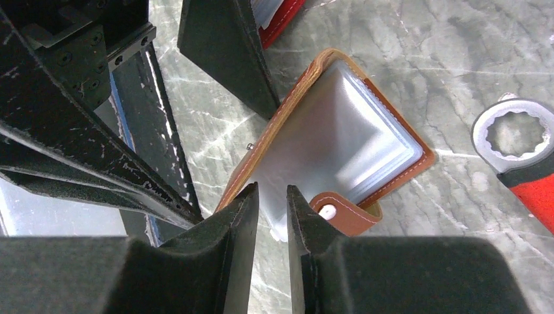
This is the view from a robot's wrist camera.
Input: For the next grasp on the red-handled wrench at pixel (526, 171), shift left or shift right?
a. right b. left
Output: a.
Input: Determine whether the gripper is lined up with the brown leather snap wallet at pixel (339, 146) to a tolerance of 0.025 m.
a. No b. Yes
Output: a.
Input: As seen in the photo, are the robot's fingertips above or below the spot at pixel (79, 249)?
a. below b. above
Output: b.
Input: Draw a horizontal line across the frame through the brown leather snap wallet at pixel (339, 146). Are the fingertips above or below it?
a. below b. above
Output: a.
